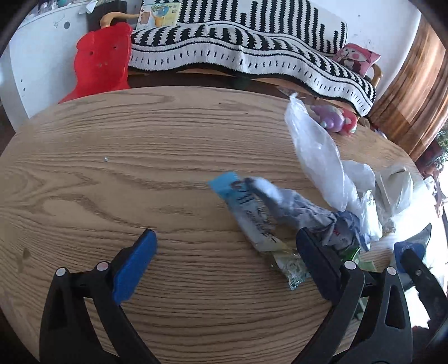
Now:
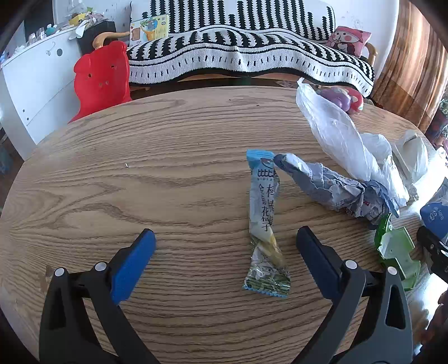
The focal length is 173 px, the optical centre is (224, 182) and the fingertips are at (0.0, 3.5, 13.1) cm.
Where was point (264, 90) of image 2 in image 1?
[256, 97]
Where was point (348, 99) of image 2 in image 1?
[341, 120]
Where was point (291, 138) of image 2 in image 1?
[272, 153]
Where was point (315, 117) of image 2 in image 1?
[300, 136]
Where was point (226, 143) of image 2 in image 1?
[204, 149]
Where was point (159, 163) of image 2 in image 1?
[136, 162]
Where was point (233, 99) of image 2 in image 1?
[221, 103]
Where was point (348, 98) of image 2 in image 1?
[341, 119]
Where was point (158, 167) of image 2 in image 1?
[135, 165]
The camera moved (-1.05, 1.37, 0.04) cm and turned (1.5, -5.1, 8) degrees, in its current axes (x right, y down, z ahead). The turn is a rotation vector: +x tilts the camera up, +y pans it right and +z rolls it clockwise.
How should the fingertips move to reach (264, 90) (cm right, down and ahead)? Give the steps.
Same point in image 1: (256, 97)
Lens distortion: too large to triangulate
Estimated depth ≈ 24.8 cm
Right of the camera ≈ 6.4 cm
Down from the camera ≈ -15.0 cm
Offset = (right, down, depth) − fingertips = (6.4, -15.0, 24.8) − (0.0, 3.5, 13.1) = (6.4, -18.5, 11.7) cm
Would closing now pinch that exact spot? no
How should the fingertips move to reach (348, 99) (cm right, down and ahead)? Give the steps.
Same point in image 1: (341, 120)
Lens distortion: too large to triangulate
Estimated depth ≈ 18.7 cm
Right of the camera ≈ 18.6 cm
Down from the camera ≈ -12.5 cm
Offset = (right, down, depth) − fingertips = (18.6, -12.5, 18.7) − (0.0, 3.5, 13.1) = (18.6, -16.0, 5.6) cm
Would closing now pinch that exact spot? no
